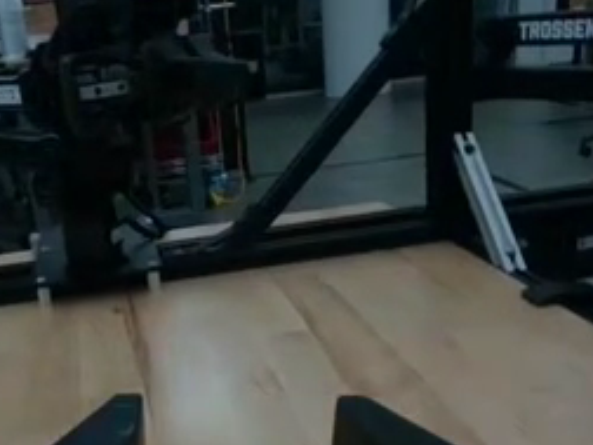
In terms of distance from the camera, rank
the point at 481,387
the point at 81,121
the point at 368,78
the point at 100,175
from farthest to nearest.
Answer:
the point at 368,78 > the point at 100,175 > the point at 81,121 > the point at 481,387

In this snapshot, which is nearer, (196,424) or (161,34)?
(196,424)

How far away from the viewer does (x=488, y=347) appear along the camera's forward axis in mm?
570

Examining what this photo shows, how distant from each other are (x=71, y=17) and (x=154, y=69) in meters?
0.108

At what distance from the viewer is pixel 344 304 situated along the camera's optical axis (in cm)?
66.1

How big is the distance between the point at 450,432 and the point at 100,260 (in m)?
0.400

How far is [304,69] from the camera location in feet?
14.602

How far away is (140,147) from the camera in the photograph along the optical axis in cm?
69.6

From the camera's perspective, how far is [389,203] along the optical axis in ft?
3.192

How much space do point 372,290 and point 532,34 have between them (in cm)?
33.2

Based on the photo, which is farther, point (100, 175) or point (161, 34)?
point (100, 175)

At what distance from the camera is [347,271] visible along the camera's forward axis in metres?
0.743

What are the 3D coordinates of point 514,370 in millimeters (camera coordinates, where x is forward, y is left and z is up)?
(532, -144, -101)

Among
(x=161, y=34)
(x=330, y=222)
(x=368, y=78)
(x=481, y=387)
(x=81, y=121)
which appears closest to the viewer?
(x=481, y=387)

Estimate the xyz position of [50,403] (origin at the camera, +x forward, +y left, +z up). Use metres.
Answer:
(0.510, 0.173, -0.127)

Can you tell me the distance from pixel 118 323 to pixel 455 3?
430 mm

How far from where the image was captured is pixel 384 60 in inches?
30.15

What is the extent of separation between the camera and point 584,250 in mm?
863

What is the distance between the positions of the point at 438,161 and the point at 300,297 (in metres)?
0.223

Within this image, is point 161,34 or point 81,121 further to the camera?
point 161,34

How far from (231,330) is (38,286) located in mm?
220

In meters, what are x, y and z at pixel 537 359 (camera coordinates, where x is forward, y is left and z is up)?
(0.546, -0.163, -0.095)

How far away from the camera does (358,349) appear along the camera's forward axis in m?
0.575
